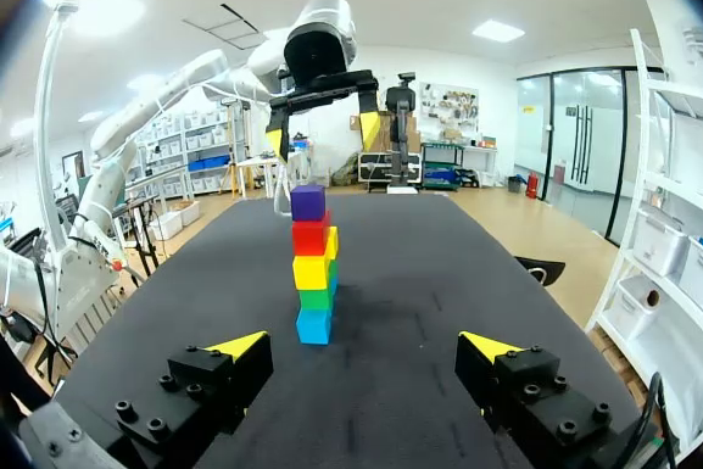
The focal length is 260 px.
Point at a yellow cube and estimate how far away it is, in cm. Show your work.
Position in the image: (310, 269)
Endpoints: (294, 272), (327, 272)
Span in pixels = 327 - 294 = 33 px
Physical span ≈ 3.3 cm
Depth = focal length × physical span / span in pixels = 260 × 3.3 / 33 = 26.0 cm
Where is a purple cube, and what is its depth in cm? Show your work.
Position in the image: (307, 199)
Endpoints: (307, 185), (307, 221)
Span in pixels = 221 - 185 = 36 px
Physical span ≈ 3.3 cm
Depth = focal length × physical span / span in pixels = 260 × 3.3 / 36 = 23.8 cm
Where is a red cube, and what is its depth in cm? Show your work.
Position in the image: (310, 235)
Endpoints: (293, 233), (328, 233)
Span in pixels = 328 - 293 = 35 px
Physical span ≈ 3.4 cm
Depth = focal length × physical span / span in pixels = 260 × 3.4 / 35 = 25.3 cm
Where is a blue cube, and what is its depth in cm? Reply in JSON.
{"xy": [312, 324], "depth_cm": 24.7}
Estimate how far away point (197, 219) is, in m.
2.81
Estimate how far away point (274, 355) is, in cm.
23.5
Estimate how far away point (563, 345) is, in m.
0.23
